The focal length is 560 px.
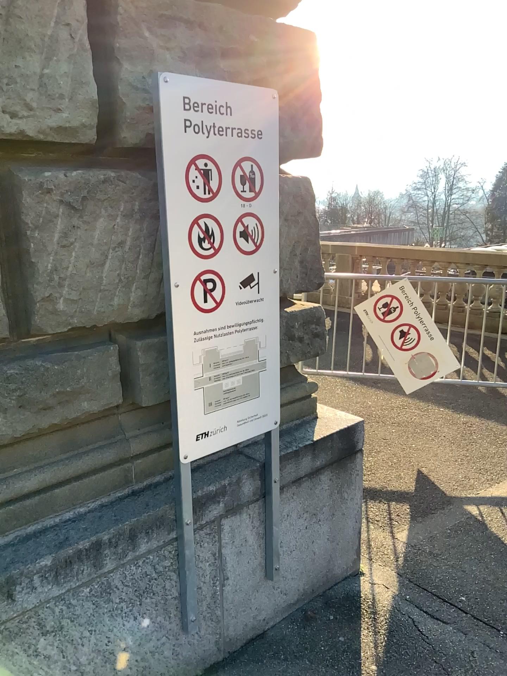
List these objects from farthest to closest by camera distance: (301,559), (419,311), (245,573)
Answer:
(419,311), (301,559), (245,573)

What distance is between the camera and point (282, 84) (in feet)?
6.47

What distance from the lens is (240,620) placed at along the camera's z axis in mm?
2049

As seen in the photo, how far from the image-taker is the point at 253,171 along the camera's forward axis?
1715 millimetres

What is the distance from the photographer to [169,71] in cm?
169

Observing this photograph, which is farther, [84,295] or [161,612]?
[161,612]

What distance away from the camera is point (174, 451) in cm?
171

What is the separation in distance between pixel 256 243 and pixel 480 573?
6.13ft

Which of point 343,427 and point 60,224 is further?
point 343,427

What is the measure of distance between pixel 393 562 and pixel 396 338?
6.94 feet

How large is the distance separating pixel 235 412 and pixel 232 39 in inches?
46.9

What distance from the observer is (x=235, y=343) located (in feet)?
5.81

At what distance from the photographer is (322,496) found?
2244 millimetres

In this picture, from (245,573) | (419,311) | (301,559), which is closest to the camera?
(245,573)

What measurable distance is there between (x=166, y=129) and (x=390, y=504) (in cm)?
246

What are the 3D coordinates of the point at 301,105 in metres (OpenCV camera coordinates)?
(0.18, -0.82, 2.05)

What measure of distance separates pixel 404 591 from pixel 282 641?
613 millimetres

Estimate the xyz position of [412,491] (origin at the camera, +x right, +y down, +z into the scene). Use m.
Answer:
(0.93, 0.94, 3.28)

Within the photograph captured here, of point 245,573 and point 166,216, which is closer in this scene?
point 166,216

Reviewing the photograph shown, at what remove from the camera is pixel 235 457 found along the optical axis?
1.94 meters

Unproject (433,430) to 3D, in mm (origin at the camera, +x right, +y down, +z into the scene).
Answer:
(1386, 766, 4305)

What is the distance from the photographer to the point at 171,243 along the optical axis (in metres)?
1.53

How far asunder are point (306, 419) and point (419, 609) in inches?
35.4
